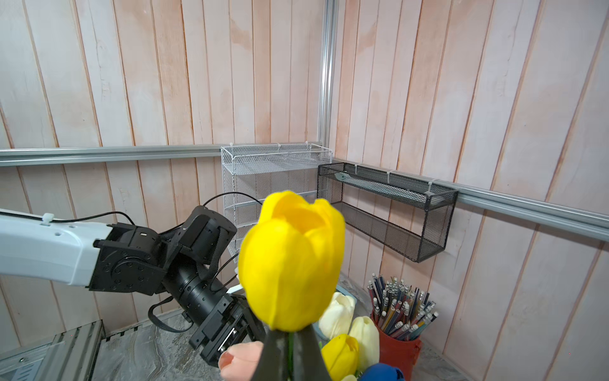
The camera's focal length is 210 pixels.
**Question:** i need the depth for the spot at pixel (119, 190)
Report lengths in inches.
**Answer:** approximately 21.7 in

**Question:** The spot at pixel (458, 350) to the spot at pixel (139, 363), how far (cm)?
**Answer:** approximately 74.6 cm

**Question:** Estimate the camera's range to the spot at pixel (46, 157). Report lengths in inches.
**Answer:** approximately 17.6 in

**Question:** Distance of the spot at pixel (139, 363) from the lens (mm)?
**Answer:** approximately 484 mm

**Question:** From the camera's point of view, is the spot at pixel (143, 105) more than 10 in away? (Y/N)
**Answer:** Y

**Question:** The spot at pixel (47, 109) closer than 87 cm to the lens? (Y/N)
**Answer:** Y

